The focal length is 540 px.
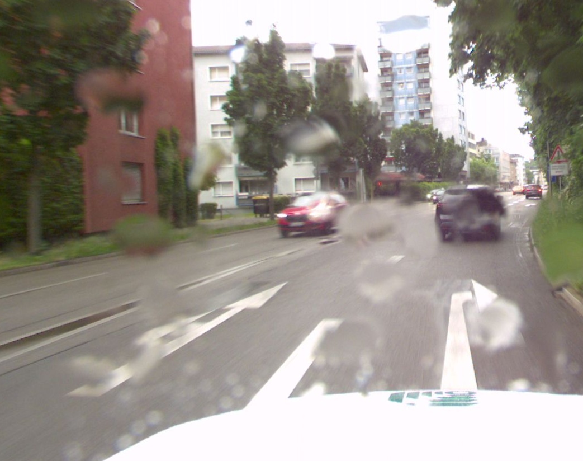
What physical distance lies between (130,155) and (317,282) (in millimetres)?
16979

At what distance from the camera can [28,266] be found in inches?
611

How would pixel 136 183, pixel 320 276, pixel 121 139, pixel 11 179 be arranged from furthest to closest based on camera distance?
1. pixel 136 183
2. pixel 121 139
3. pixel 11 179
4. pixel 320 276

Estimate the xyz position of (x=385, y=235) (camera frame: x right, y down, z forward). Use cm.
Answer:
(306, 18, 1697)

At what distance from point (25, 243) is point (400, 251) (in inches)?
506

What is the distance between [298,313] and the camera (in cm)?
702

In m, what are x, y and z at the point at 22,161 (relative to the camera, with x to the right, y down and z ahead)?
(-7.64, -2.11, 18.53)

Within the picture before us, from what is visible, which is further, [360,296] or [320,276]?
[320,276]

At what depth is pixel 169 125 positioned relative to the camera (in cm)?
2763

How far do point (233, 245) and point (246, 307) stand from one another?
9722 mm

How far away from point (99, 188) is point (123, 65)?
590 centimetres

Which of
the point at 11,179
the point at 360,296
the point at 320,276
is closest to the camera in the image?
the point at 360,296

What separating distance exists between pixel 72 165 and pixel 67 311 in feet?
43.3

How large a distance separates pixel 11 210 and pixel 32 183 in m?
2.37

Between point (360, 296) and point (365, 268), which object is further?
point (365, 268)

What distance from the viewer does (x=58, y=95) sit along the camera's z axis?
16598mm

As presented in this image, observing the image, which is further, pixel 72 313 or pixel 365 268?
pixel 365 268

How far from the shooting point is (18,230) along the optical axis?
62.0ft

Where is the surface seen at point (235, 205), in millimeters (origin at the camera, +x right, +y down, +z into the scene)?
(-4716, -2542, 54964)

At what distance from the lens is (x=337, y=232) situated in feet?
64.9

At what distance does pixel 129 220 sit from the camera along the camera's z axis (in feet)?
78.8

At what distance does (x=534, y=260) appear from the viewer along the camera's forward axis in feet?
32.3

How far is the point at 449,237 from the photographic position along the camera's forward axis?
603 inches
